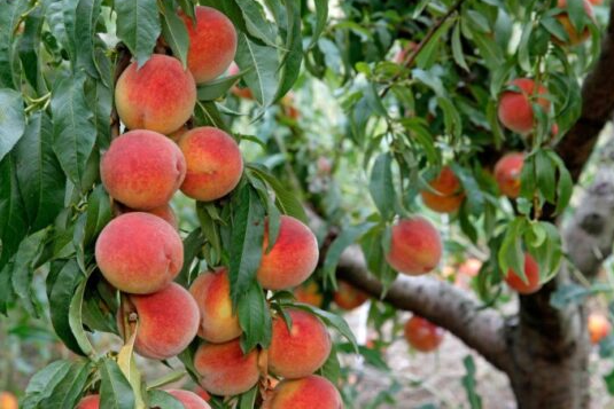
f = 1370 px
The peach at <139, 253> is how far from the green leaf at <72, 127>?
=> Around 11.4 cm
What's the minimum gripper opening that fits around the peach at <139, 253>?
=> Around 7.1 cm
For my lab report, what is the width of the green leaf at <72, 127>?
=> Around 3.3 cm
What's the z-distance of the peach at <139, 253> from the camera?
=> Around 108.5 cm
